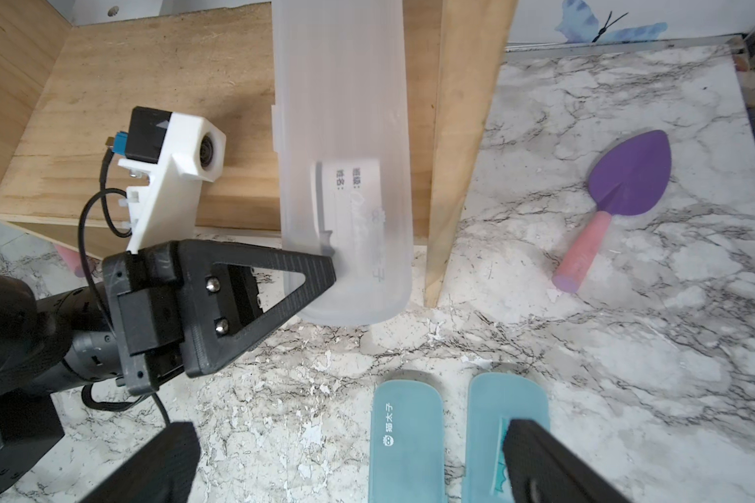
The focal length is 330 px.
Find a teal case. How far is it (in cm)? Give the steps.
Location: (406, 457)
Edges: (370, 465), (444, 468)
Size in pixels = sqrt((444 - 370)^2 + (468 - 465)^2) = 74 px
Physical size: about 7.5 cm
Depth = focal length * physical size / size in pixels = 330 * 7.5 / 74 = 33.4 cm
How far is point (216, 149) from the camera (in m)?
0.206
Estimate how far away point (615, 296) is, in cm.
35.7
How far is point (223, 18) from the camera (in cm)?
29.2
